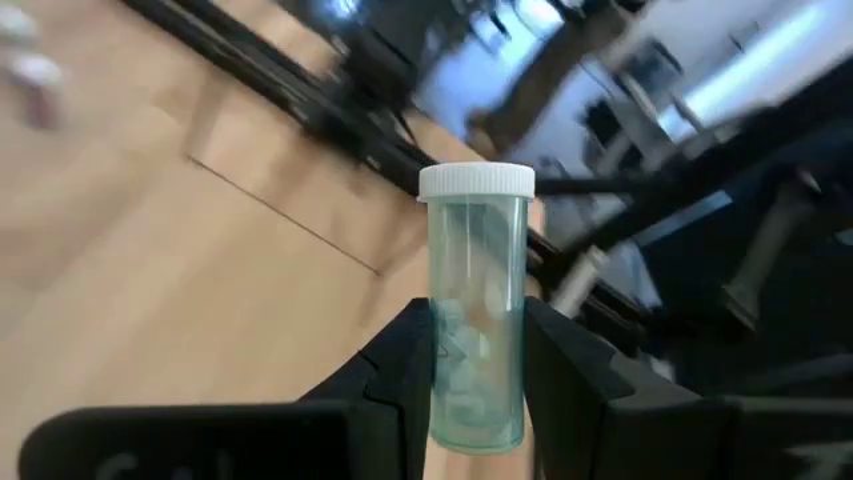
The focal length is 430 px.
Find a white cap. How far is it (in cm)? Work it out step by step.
Location: (472, 178)
Edges: (420, 182), (533, 179)
Size in pixels = sqrt((533 - 420)**2 + (182 - 179)**2) = 113 px
Real size ~ 2.5 cm
Distance = focal length * real size / size in pixels = 430 * 2.5 / 113 = 9.5 cm
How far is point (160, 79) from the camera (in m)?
0.460
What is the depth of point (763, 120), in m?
0.429
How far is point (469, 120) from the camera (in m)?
2.363
